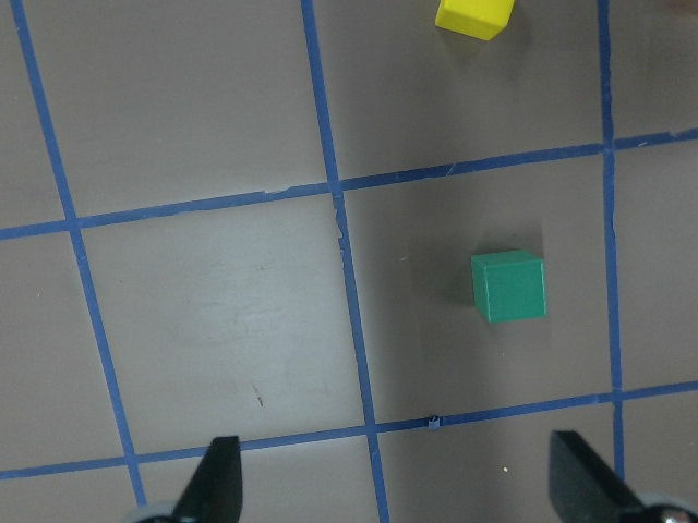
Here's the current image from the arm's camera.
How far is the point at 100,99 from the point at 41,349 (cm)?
approximately 24.3 centimetres

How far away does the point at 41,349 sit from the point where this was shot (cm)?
approximately 48.3 centimetres

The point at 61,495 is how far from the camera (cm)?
approximately 51.5 centimetres

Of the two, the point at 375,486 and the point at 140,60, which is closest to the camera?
the point at 140,60

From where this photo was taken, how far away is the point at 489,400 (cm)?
approximately 49.2 centimetres

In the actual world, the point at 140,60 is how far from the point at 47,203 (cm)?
approximately 15.4 centimetres

